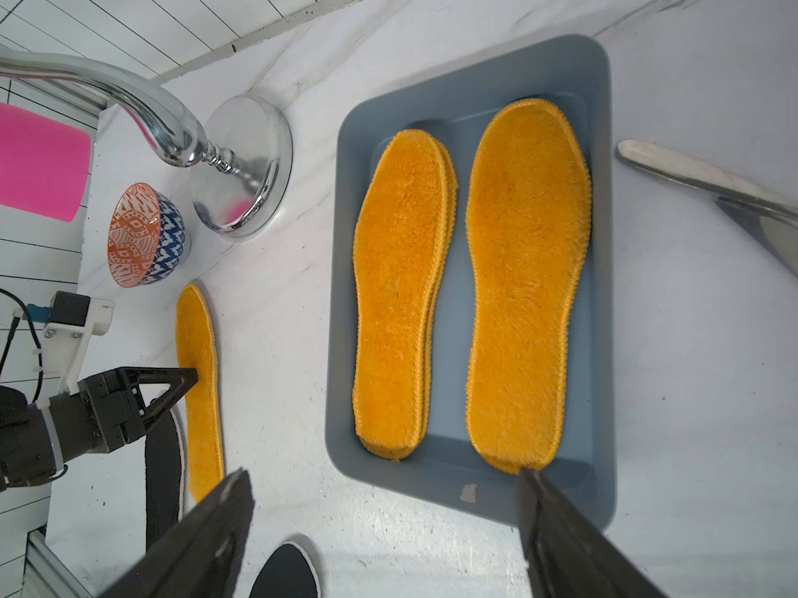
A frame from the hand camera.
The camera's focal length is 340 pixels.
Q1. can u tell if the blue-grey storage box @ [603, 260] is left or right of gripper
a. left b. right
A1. b

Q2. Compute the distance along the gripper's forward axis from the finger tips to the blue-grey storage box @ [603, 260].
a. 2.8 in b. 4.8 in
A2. b

